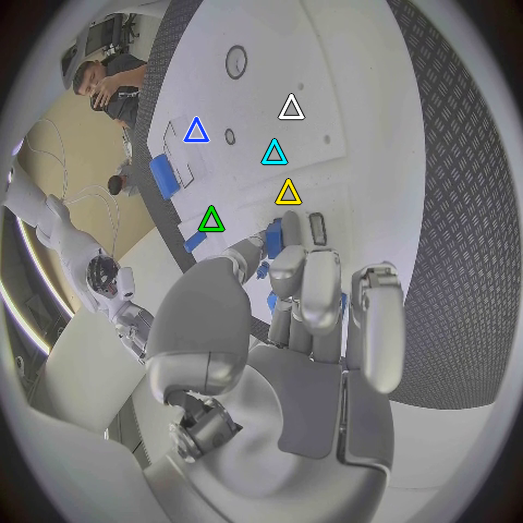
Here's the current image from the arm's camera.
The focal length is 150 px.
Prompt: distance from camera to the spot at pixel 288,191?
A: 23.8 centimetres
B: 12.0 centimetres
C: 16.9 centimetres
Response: B

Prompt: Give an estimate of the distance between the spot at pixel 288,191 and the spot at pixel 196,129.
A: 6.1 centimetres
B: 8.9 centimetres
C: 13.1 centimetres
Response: C

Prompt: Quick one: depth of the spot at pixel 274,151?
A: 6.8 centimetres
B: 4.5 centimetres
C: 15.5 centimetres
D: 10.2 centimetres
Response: D

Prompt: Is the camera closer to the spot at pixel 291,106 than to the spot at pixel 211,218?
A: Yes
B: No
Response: A

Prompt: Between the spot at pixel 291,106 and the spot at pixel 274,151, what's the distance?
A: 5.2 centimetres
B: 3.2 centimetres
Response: B

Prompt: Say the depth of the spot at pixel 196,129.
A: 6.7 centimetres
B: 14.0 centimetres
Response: B

